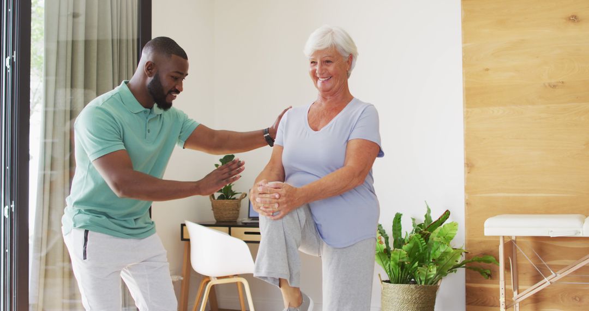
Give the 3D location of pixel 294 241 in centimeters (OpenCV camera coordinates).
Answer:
(0, 26, 168)

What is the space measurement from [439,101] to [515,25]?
71 centimetres

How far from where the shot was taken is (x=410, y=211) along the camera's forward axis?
3967 mm

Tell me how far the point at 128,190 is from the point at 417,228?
7.43 ft

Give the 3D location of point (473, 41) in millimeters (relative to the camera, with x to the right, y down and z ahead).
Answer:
(1239, -786, 3863)

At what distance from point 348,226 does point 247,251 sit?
179 centimetres

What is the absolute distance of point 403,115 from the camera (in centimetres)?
402

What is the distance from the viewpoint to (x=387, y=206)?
4.01m

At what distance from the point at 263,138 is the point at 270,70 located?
201 centimetres

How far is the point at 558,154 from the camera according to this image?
12.0 ft

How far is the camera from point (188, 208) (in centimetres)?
428

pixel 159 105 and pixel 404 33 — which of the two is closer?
pixel 159 105

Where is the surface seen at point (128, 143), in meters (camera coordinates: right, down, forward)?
(-0.58, -0.04, 1.97)

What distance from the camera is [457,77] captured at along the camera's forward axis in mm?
3900

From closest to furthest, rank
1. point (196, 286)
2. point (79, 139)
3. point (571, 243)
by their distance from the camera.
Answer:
point (79, 139) < point (571, 243) < point (196, 286)

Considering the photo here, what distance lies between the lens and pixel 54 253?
9.53 ft

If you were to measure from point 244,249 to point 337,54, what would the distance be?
1.85m

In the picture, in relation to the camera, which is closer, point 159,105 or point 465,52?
point 159,105

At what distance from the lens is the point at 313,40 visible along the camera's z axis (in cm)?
191

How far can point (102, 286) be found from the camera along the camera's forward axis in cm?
188

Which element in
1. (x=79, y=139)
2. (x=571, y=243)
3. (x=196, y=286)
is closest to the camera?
(x=79, y=139)

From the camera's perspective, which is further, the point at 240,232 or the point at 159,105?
the point at 240,232

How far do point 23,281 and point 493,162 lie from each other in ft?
9.62
